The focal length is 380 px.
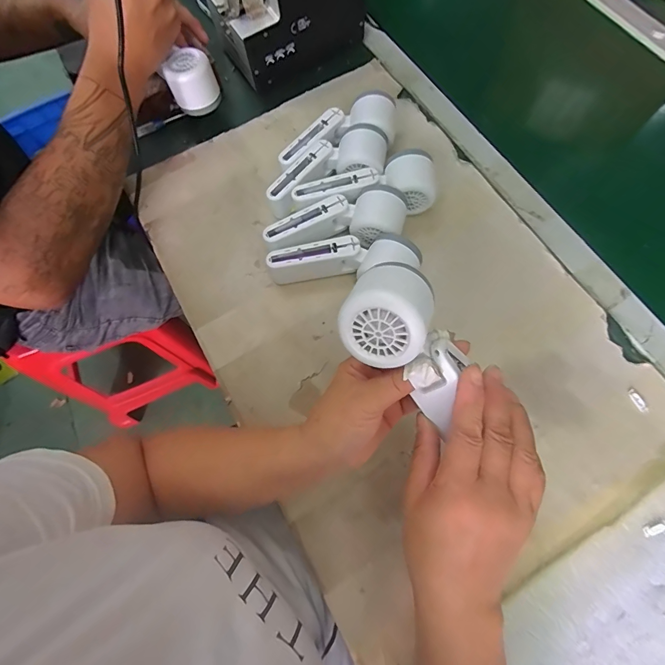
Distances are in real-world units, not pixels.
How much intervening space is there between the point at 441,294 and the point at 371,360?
0.220 metres

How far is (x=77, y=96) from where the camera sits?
39.3 cm

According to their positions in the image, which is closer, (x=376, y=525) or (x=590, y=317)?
(x=376, y=525)

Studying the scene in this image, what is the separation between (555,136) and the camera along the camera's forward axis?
0.979 meters

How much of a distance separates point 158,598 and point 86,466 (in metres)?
0.113

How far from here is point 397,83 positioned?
1.768 ft

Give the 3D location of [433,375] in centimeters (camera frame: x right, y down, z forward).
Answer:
(6.6, 2.8, 24.8)

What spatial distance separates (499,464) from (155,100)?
59.4 cm

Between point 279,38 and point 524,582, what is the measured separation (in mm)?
669

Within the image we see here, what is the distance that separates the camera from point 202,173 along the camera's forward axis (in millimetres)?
518

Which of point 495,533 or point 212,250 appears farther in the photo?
point 212,250

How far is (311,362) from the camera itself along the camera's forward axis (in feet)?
1.362

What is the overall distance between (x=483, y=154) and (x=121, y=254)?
0.586m

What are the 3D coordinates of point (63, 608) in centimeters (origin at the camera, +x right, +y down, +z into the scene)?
(-13.3, 13.6, 18.7)

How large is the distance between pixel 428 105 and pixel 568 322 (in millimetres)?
346

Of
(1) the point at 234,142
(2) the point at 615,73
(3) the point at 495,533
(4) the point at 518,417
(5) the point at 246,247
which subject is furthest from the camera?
(2) the point at 615,73

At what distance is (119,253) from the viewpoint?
64.6 cm

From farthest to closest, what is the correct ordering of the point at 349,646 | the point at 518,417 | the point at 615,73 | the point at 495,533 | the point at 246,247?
1. the point at 615,73
2. the point at 246,247
3. the point at 349,646
4. the point at 518,417
5. the point at 495,533

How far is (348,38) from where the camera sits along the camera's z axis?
548mm

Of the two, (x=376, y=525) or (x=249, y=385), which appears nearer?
(x=376, y=525)

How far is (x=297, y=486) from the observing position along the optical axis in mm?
300

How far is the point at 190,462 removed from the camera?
1.052ft

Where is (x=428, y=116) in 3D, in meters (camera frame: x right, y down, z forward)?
(0.130, -0.292, 0.512)
